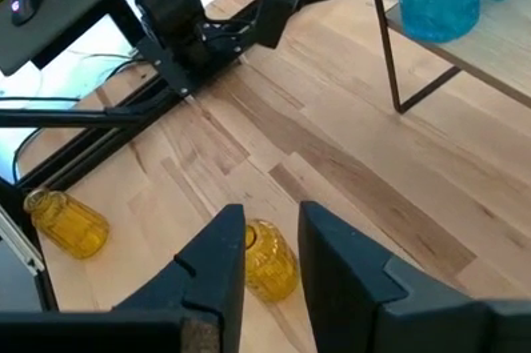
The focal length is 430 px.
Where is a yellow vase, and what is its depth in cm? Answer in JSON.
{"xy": [66, 220], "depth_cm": 54.2}
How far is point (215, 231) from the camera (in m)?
0.088
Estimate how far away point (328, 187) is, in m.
0.502
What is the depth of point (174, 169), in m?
0.616
